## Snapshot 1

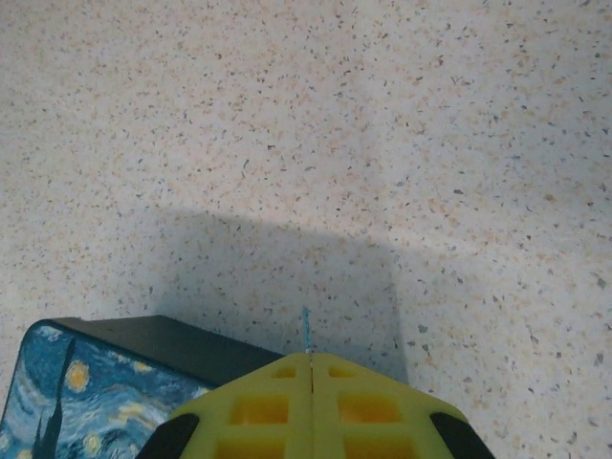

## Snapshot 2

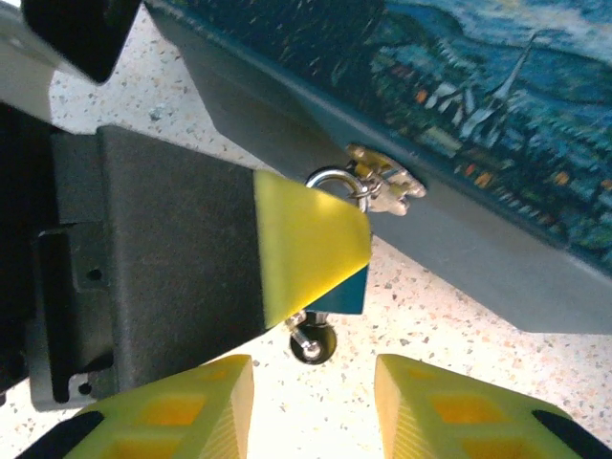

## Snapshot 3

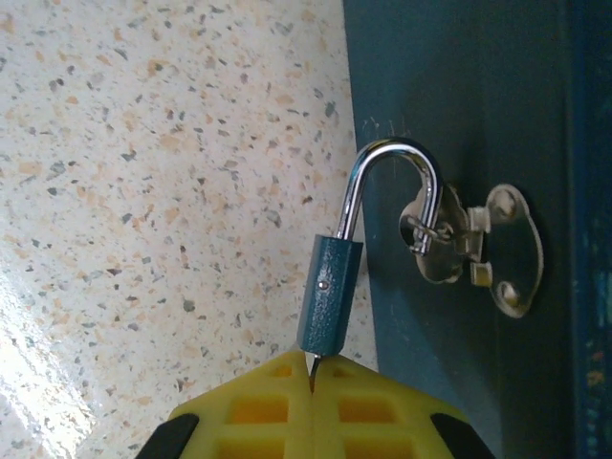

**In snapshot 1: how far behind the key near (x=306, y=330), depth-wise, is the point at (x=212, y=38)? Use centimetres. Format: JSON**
{"value_cm": 5.6}

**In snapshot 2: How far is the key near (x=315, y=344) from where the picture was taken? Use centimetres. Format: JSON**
{"value_cm": 10.9}

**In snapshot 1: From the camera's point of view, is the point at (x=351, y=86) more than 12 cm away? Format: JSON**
{"value": true}

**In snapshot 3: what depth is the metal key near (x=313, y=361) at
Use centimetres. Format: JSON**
{"value_cm": 8.4}

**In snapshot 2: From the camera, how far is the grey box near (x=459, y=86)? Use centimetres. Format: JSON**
{"value_cm": 9.1}

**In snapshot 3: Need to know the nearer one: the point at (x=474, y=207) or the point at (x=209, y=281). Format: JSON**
{"value": "point at (x=474, y=207)"}

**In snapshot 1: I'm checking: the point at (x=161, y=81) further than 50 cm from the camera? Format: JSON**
{"value": false}

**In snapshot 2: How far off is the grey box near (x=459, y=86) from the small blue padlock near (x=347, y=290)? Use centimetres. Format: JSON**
{"value_cm": 6.0}

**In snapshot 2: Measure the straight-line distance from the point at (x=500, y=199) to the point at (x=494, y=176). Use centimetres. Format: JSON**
{"value_cm": 0.6}

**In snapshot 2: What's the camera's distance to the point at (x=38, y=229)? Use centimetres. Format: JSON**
{"value_cm": 8.1}

